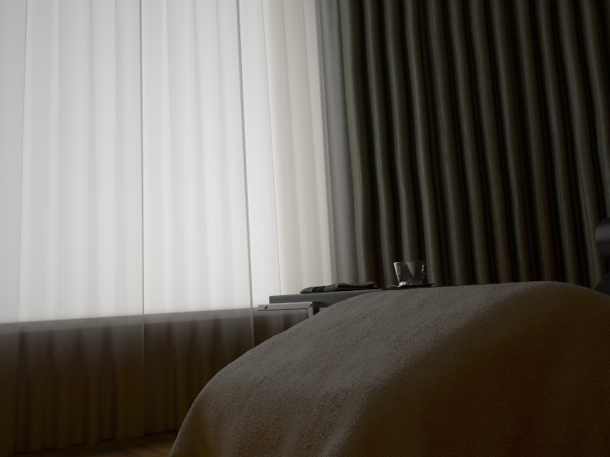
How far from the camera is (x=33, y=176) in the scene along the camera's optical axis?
2638 mm

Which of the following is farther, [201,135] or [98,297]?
[201,135]

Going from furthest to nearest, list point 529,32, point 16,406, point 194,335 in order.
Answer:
point 529,32, point 194,335, point 16,406

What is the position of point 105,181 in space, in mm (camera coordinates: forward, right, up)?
(2789, -766, 183)

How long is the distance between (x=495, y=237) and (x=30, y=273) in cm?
187

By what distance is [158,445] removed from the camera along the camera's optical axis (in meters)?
2.75

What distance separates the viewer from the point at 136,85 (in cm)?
286

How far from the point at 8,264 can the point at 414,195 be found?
1.68 meters

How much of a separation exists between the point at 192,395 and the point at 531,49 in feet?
6.73

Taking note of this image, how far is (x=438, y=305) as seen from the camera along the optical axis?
4.50 ft

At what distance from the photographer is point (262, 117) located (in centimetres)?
317

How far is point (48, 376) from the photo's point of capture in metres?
2.61

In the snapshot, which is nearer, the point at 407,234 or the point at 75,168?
the point at 75,168

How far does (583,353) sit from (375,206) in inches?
81.2

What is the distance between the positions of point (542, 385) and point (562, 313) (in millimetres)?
134

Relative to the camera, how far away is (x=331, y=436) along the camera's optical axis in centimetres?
111

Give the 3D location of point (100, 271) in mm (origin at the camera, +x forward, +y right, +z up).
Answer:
(2737, -764, -160)

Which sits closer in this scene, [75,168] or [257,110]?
[75,168]

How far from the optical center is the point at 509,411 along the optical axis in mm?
1189

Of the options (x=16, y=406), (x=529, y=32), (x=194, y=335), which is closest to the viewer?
(x=16, y=406)

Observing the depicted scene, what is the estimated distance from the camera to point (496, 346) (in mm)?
1193

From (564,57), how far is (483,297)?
7.18 ft

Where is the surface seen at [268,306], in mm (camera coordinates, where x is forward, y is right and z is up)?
(2355, -116, -248)
